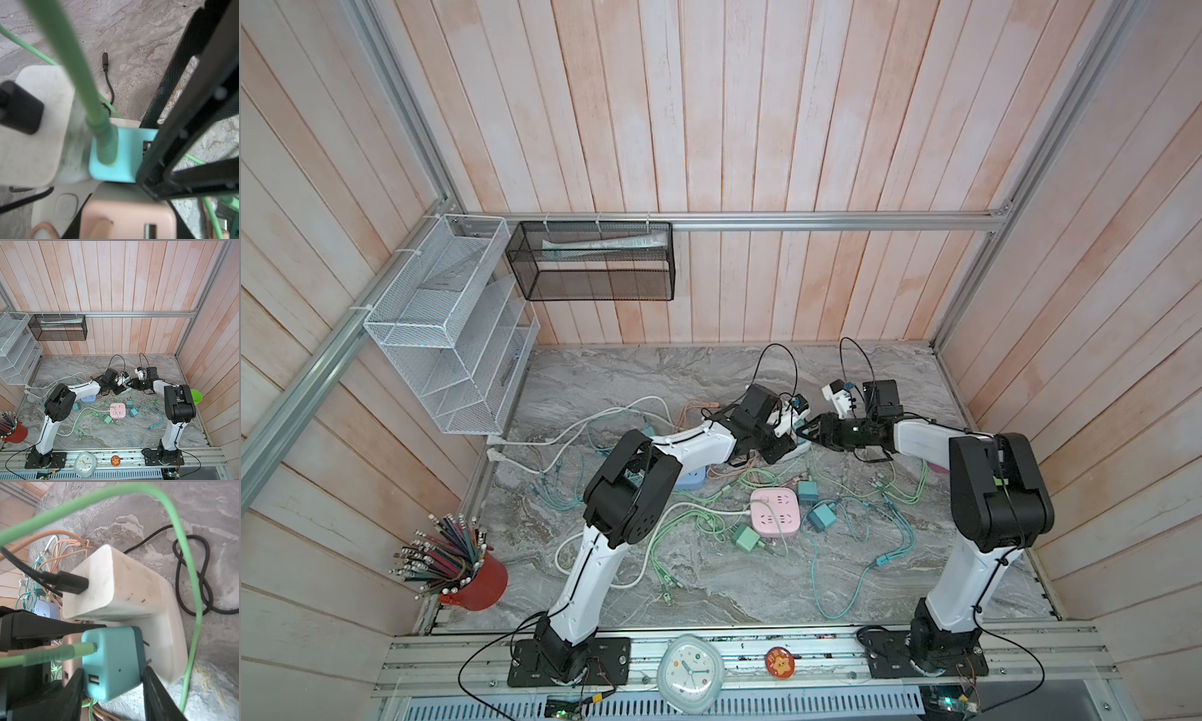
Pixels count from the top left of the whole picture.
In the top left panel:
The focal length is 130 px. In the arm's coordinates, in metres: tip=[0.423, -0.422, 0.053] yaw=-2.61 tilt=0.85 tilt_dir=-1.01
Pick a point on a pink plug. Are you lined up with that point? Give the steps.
Pink plug: at (124, 221)
Where the gripper would land if lowered vertically: (125, 199)
Offset right in the picture ≈ 0.001 m
Offset up in the picture ≈ -0.004 m
Picture right, in the arm's axes = (cos(yaw), sin(yaw)) = (cos(-2.61), sin(-2.61)) = (-0.862, -0.507)
Picture up, in the arm's axes = (-sin(yaw), cos(yaw)) = (0.507, -0.862)
Move = offset right · picture right + offset up · picture up = 0.001 · (-0.862, -0.507) + (-0.004) · (0.507, -0.862) = (-0.003, 0.003) m
New position = tip + move = (0.423, -0.422) + (-0.003, 0.003) = (0.420, -0.419) m
Distance to move = √((-0.003)² + 0.003²) = 0.004 m
Lined up (within 0.02 m)? 0.004 < 0.02, so yes
